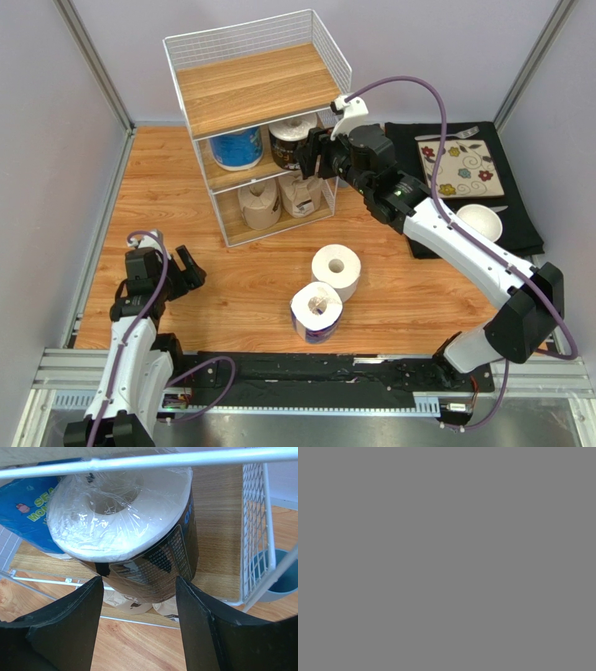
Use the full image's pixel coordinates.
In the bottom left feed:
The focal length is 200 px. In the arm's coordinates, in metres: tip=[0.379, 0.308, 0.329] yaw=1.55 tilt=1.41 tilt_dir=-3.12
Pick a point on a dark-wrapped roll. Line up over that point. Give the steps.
Dark-wrapped roll: at (148, 540)
Where the gripper would land: (138, 581)
Gap right in the image ≈ 0.021 m
Gap up in the image ≈ -0.005 m (as if seen from straight overhead; perspective puts the point's pixel above the landing spot)
Image right, in the arm's axes = (cos(yaw), sin(yaw)) = (cos(1.55), sin(1.55)) = (0.021, 1.000)
Image up, in the arm's axes = (-sin(yaw), cos(yaw)) = (-1.000, 0.021)
Move = gap right × image right + gap up × image up = 0.021 × (0.021, 1.000) + (-0.005) × (-1.000, 0.021) = (0.005, 0.021) m
New position = tip + move = (0.379, 0.308) + (0.005, 0.021) = (0.384, 0.329) m
Length of the move = √(0.005² + 0.021²) = 0.022 m
Lined up before the move (within 0.02 m)? 0.022 ≥ 0.02, so no
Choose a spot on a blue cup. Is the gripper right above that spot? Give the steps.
Blue cup: at (285, 579)
Where the gripper would land: (138, 581)
Gap right in the image ≈ 0.197 m
Gap up in the image ≈ 0.078 m
Image right, in the arm's axes = (cos(yaw), sin(yaw)) = (cos(1.55), sin(1.55)) = (0.021, 1.000)
Image up, in the arm's axes = (-sin(yaw), cos(yaw)) = (-1.000, 0.021)
Move = gap right × image right + gap up × image up = 0.197 × (0.021, 1.000) + 0.078 × (-1.000, 0.021) = (-0.074, 0.199) m
New position = tip + move = (0.379, 0.308) + (-0.074, 0.199) = (0.305, 0.507) m
Length of the move = √((-0.074)² + 0.199²) = 0.212 m
Lined up (within 0.02 m)? 0.212 ≥ 0.02, so no
